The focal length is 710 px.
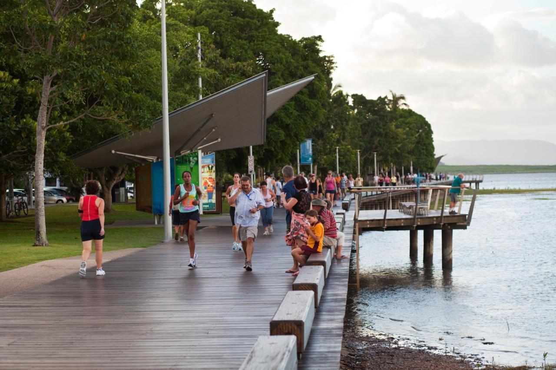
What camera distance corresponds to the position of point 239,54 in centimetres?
4391

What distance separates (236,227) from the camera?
1585 centimetres

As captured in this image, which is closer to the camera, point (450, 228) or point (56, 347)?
point (56, 347)

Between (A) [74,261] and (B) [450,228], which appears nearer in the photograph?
(A) [74,261]

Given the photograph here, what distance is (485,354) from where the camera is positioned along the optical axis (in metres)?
13.4

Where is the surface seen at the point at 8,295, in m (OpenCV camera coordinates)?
(-4.12, 1.68, 10.76)

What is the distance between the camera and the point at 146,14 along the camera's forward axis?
3622 cm

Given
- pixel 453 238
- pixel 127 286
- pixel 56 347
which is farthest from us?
pixel 453 238

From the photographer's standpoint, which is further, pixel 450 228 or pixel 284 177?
pixel 450 228

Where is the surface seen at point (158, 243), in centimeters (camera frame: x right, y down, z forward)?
(-315, 156, 1867)

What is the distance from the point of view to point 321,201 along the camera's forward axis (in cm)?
1179

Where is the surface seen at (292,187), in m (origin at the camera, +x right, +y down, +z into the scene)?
(0.26, 0.04, 12.84)

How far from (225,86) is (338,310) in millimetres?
29544

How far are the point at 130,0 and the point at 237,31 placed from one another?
27.2m

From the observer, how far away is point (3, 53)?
63.7 feet

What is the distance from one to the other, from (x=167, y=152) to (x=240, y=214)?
7.93 m

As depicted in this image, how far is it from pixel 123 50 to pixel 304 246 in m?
10.5

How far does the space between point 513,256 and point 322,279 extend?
2295 centimetres

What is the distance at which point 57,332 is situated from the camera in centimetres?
776

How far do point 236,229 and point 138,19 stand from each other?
19.9 meters

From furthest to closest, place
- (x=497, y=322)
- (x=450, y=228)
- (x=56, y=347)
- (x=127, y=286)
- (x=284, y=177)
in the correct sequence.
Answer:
1. (x=450, y=228)
2. (x=497, y=322)
3. (x=284, y=177)
4. (x=127, y=286)
5. (x=56, y=347)

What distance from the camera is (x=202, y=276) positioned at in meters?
11.9

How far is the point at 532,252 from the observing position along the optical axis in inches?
1236
